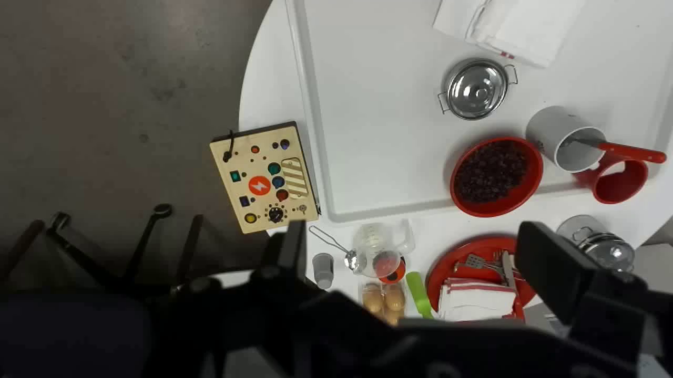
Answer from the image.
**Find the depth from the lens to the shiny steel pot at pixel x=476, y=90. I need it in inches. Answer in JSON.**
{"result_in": 24}

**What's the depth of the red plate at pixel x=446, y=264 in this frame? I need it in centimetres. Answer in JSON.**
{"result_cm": 82}

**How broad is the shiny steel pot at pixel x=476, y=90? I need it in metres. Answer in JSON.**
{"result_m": 0.10}

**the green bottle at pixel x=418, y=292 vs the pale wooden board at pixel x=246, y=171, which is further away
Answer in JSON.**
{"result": "green bottle"}

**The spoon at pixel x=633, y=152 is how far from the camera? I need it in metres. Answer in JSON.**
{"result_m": 0.57}

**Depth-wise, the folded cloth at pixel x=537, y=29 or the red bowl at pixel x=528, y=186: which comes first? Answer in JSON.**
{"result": "folded cloth"}

